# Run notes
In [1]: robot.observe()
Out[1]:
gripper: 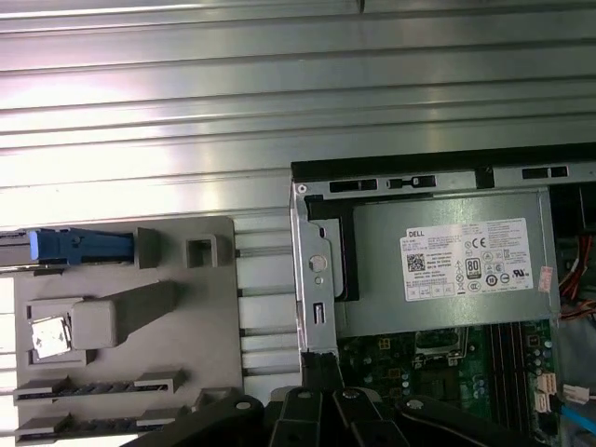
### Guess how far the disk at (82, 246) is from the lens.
24.9cm

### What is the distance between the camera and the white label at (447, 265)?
21.7cm

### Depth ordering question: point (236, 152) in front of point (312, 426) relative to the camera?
no

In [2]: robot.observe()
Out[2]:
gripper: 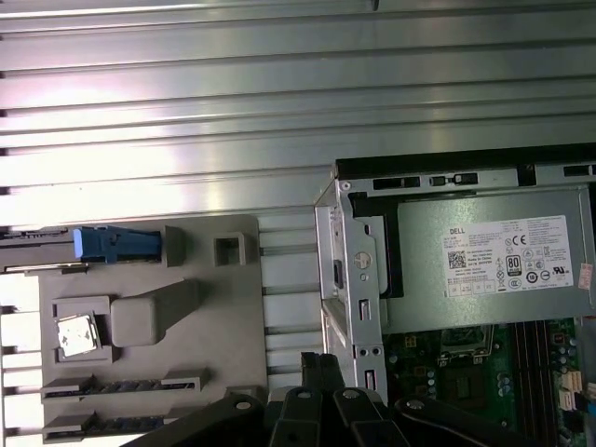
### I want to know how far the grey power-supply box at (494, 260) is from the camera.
21.7cm

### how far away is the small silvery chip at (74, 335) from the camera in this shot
34.4cm

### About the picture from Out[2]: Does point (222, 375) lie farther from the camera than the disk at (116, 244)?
yes

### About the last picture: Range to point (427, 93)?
38.3cm

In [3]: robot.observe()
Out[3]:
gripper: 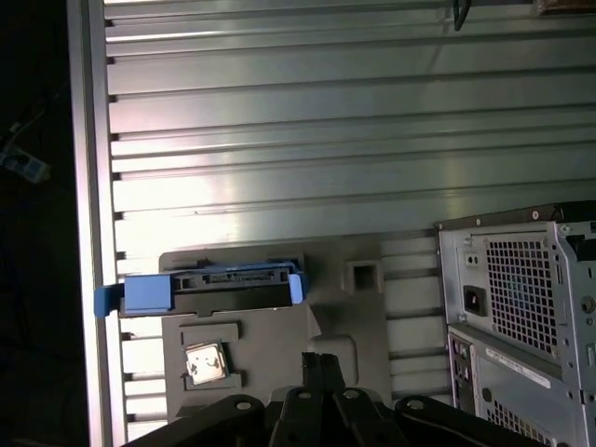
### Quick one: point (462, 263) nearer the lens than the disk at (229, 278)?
no

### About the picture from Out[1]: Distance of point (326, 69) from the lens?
38.1cm

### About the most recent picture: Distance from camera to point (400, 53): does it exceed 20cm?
yes

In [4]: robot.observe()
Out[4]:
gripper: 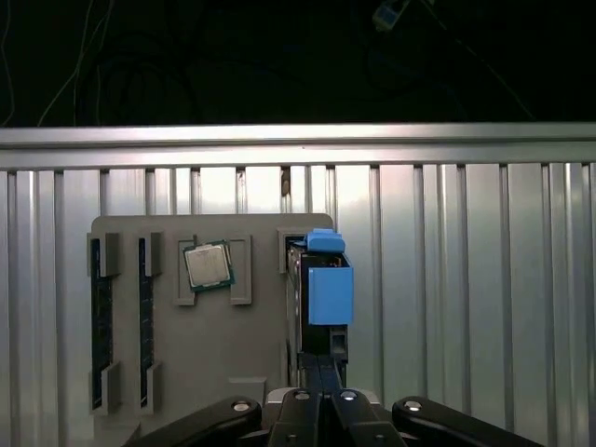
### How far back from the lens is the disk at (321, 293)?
16.6cm

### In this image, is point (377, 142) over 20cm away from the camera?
yes

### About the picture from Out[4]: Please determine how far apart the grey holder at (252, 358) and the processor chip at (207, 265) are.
9.0cm

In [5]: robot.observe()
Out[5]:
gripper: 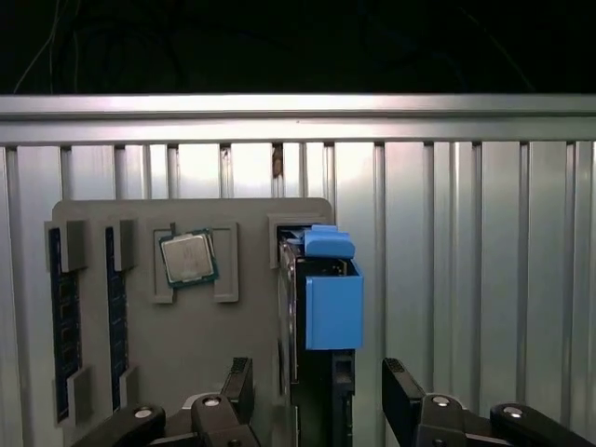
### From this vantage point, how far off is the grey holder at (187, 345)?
28.0cm

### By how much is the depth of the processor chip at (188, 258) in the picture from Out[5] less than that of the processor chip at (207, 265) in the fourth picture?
4.0cm

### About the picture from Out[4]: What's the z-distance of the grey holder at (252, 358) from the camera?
31.6cm

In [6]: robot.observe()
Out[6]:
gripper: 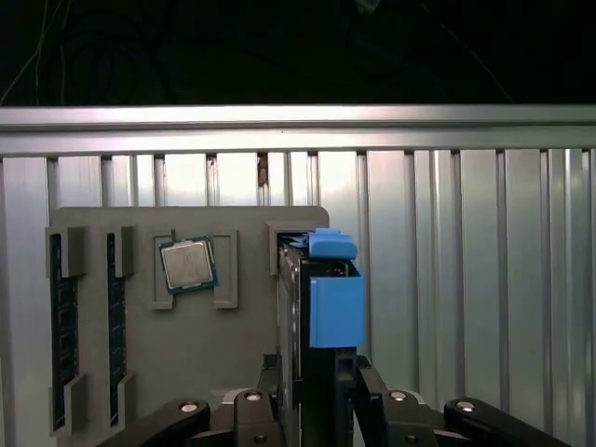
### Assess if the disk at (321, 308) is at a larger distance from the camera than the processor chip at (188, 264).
no

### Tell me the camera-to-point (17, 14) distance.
100.2cm

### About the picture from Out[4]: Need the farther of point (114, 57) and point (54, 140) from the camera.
point (114, 57)

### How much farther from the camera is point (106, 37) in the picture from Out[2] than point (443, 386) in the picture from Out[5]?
7.6cm

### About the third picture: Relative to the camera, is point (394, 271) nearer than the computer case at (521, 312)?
no

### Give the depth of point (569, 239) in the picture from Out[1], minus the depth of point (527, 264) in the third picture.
8.5cm

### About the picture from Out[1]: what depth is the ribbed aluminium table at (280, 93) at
37.9cm

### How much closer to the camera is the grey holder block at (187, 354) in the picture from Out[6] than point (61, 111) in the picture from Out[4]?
82.0cm

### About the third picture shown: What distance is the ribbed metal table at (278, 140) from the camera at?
37.2cm

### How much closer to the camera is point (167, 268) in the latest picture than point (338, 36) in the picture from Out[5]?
76.3cm

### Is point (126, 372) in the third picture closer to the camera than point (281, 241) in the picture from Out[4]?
no

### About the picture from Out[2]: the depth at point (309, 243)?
37.3cm

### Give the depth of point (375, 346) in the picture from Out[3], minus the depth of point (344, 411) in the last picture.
22.9cm

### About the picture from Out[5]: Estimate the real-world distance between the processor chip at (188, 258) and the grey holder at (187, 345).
7.1cm

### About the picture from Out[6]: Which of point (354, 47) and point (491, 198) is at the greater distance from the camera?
point (354, 47)

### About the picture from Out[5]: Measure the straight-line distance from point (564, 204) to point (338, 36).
90.9cm

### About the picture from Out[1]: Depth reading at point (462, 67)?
38.5cm

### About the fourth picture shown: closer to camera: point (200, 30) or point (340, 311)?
point (340, 311)

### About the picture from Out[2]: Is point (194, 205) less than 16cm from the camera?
no

